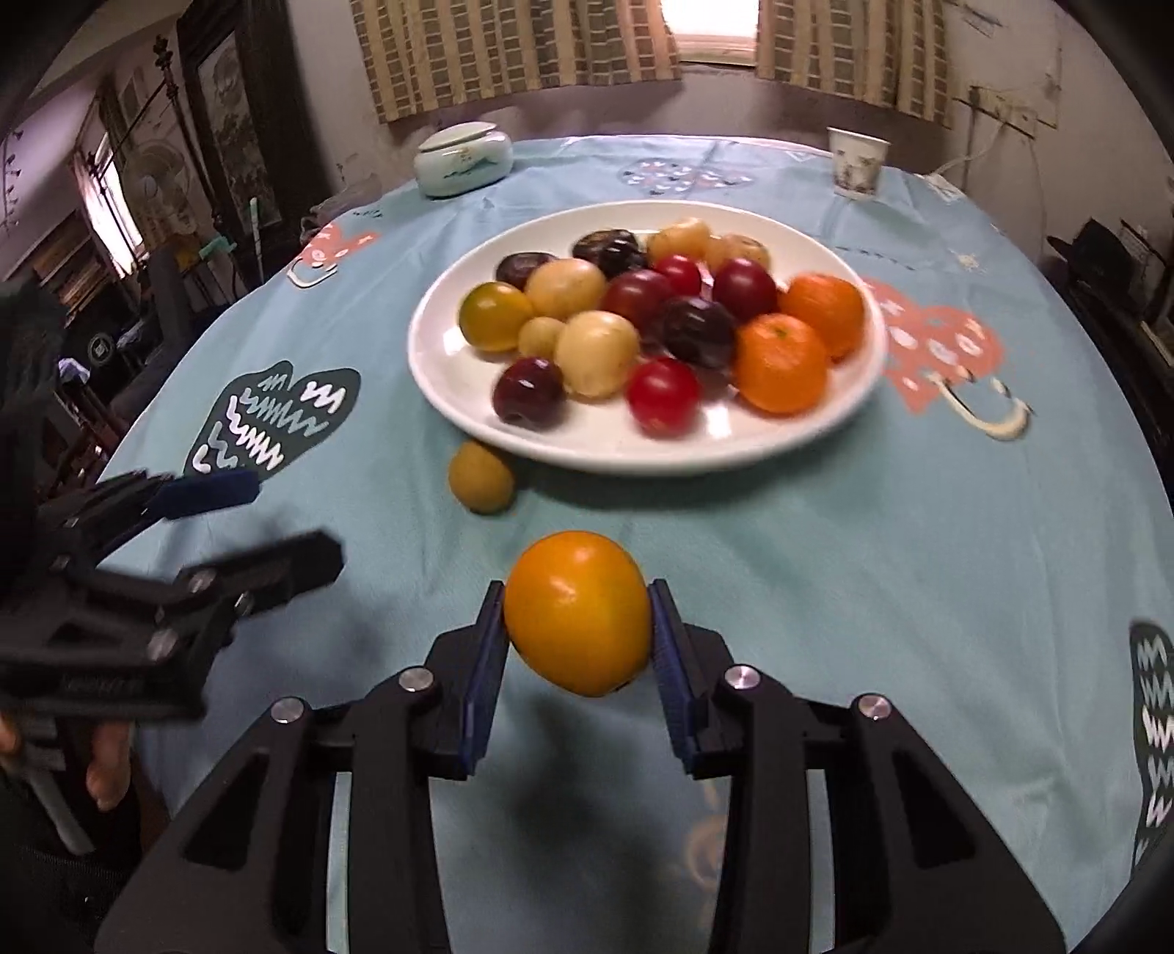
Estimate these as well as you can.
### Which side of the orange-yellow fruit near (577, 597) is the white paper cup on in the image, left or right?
Right

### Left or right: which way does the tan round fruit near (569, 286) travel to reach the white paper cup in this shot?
Right

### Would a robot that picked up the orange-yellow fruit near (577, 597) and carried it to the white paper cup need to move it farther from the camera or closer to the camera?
Farther

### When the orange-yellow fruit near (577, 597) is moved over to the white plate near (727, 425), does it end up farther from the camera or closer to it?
Farther

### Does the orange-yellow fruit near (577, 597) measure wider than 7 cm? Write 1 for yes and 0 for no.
0

